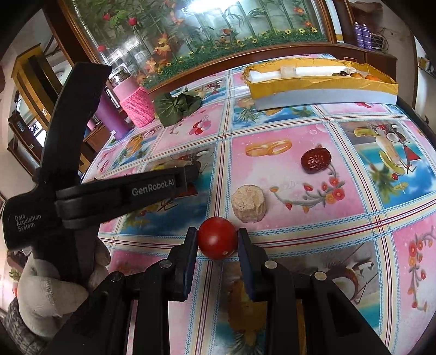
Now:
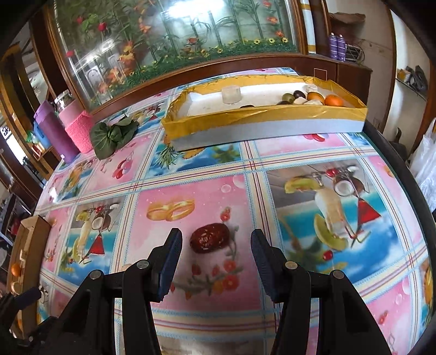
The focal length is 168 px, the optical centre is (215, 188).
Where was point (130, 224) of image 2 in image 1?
[228, 163]
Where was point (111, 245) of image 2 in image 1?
[206, 183]
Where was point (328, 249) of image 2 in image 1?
[394, 172]
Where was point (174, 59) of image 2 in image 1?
[211, 50]
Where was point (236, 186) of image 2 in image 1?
[320, 130]
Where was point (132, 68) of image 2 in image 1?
[169, 59]
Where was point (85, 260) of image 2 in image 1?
[167, 206]
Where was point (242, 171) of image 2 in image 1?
[321, 122]
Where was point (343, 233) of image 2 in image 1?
[399, 164]
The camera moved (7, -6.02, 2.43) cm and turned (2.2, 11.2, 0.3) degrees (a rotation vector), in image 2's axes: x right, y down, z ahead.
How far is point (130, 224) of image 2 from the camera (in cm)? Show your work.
Match in image 1: (228, 163)
Lens distortion: too large to triangulate
Depth ~ 16.2 cm
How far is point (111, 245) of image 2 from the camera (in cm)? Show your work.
Match in image 1: (206, 183)
Lens distortion: too large to triangulate
Depth ~ 15.1 cm
